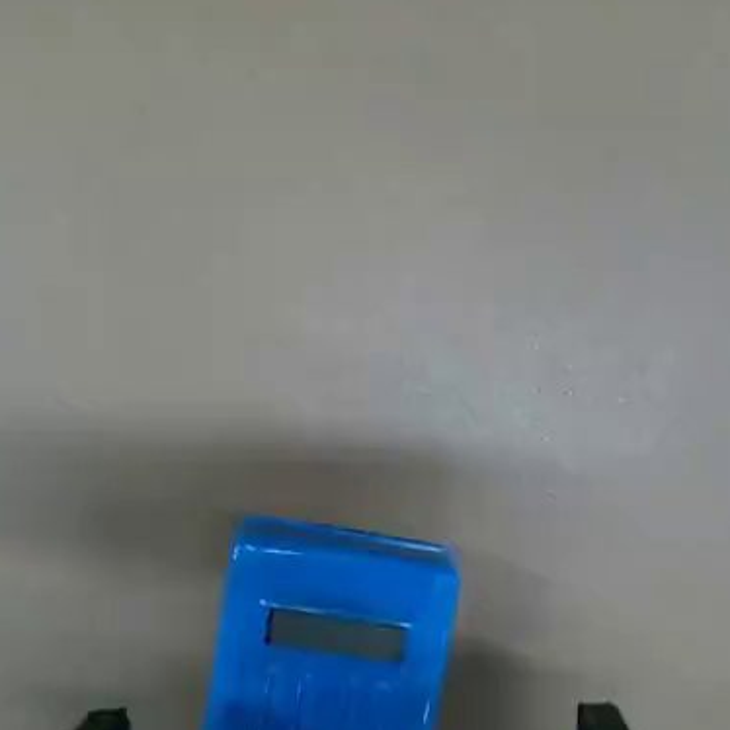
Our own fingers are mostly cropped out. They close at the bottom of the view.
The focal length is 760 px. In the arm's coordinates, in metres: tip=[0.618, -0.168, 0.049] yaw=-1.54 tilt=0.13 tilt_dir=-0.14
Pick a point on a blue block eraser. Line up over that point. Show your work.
Blue block eraser: pixel (323, 709)
Spot straight below the gripper: (363, 693)
Error right in the image: about -0.009 m
Error up in the image: about -0.004 m
Image right, in the arm's axes = (cos(yaw), sin(yaw)) = (cos(-1.54), sin(-1.54)) = (0.031, -1.000)
Image up, in the arm's axes = (-sin(yaw), cos(yaw)) = (1.000, 0.031)
Move = error right * image right + error up * image up = -0.009 * (0.031, -1.000) + (-0.004) * (1.000, 0.031) = (-0.004, 0.009) m
New position = tip + move = (0.618, -0.168) + (-0.004, 0.009) = (0.614, -0.159) m
Distance to move = sqrt((-0.004)^2 + 0.009^2) = 0.010 m
Lined up before moving (within 0.02 m)? 0.010 < 0.02, so yes
